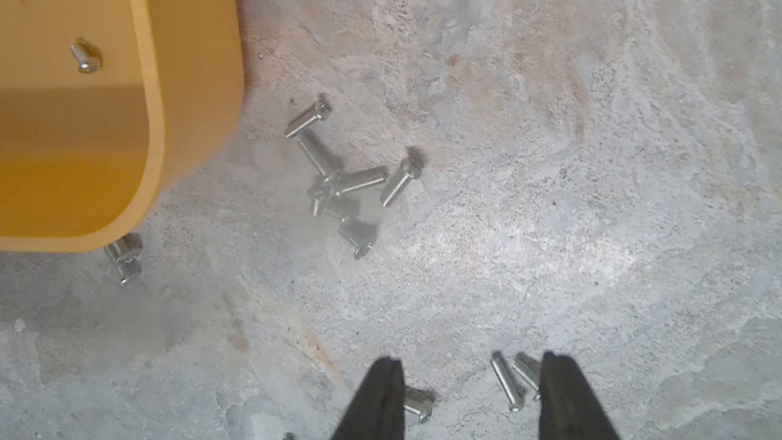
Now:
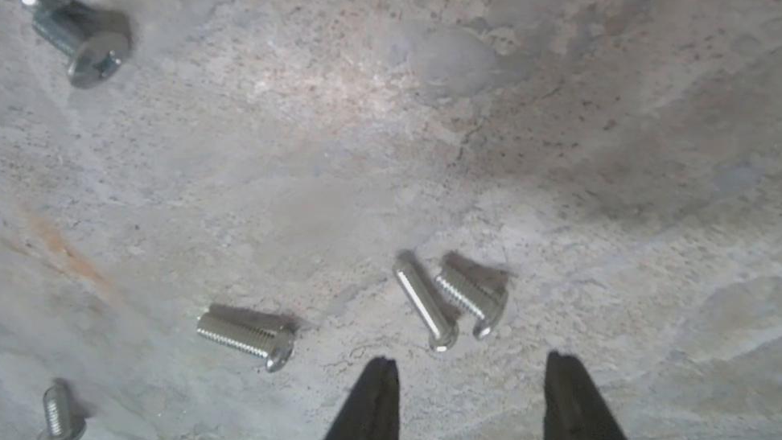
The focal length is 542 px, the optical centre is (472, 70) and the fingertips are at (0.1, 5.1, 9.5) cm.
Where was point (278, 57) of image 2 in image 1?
[441, 247]
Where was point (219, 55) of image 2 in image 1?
[414, 245]
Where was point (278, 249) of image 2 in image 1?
[429, 348]
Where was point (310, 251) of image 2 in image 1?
[446, 350]
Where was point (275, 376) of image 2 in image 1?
[417, 433]
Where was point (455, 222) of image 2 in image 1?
[522, 334]
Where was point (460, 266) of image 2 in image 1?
[526, 361]
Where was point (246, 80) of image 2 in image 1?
[425, 257]
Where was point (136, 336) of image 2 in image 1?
[342, 403]
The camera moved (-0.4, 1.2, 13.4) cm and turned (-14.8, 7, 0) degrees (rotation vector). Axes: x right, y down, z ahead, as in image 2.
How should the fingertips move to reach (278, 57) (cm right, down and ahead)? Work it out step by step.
In image 1: (441, 247)
Lens distortion: small
With the camera's turn undone = (441, 247) rotated by (14.8, -7, 0) degrees = (377, 102)
Shift in x = 377 - 278 = 99 px
Pixels from centre = 377 - 472 = -95 px
Depth = (focal length * move right - pixels from centre * move ahead) / shift = (542 * (-0.4) - (-95) * 13.4) / 99 = (-216.8 - (-1273)) / 99 = 1056.2 / 99 = 10.7 cm
Right of the camera = (x - centre x) * depth / focal length = (278 - 472) * 10.7 / 542 = -3.8 cm
Down from the camera = (y - centre y) * depth / focal length = (57 - 70) * 10.7 / 542 = -0.3 cm
Offset = (right, down, depth) - fingertips = (-3.8, -0.3, 10.7) - (0.1, 5.1, 9.5) = (-3.9, -5.4, 1.2) cm
If I closed now, would that point be between the fingertips? no
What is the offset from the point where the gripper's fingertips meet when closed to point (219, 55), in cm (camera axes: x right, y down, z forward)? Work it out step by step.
In image 1: (414, 245)
Lens distortion: small
With the camera's turn undone = (414, 245) rotated by (14.8, -7, 0) degrees = (350, 101)
Shift in x = 350 - 219 = 131 px
Pixels from centre = 350 - 472 = -122 px
Depth = (focal length * move right - pixels from centre * move ahead) / shift = (542 * (-0.4) - (-122) * 13.4) / 131 = (-216.8 - (-1634.8)) / 131 = 1418 / 131 = 10.8 cm
Right of the camera = (x - centre x) * depth / focal length = (219 - 472) * 10.8 / 542 = -5.0 cm
Down from the camera = (y - centre y) * depth / focal length = (55 - 70) * 10.8 / 542 = -0.3 cm
Offset = (right, down, depth) - fingertips = (-5.0, -0.3, 10.8) - (0.1, 5.1, 9.5) = (-5.1, -5.4, 1.3) cm
If I closed now, would that point be between the fingertips? no
